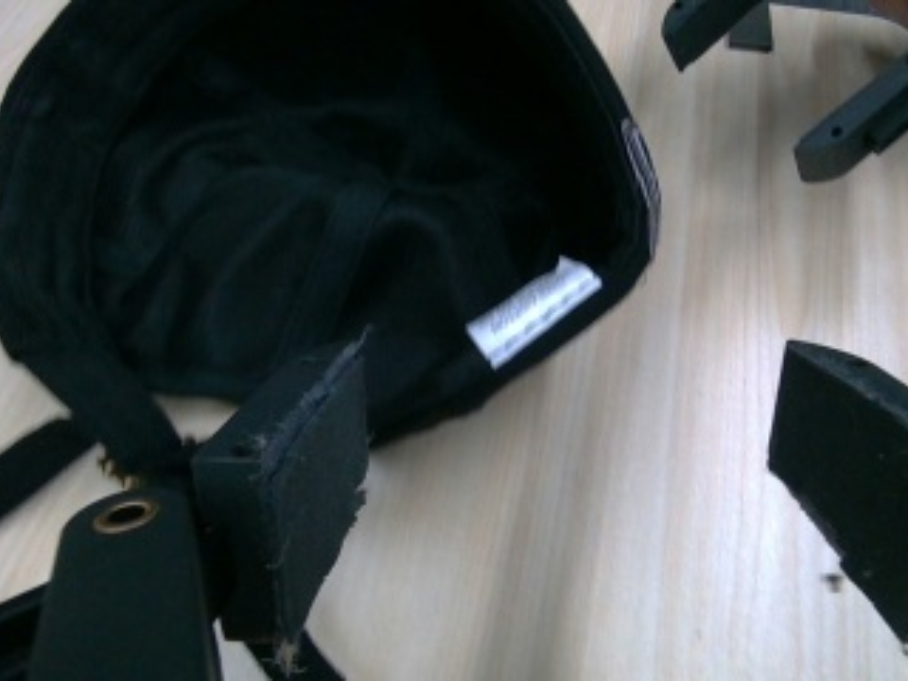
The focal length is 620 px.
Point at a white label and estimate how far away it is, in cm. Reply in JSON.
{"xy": [523, 319], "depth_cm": 14.4}
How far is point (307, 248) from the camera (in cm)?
21.9
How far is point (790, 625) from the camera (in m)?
0.172
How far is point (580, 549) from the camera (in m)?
0.180
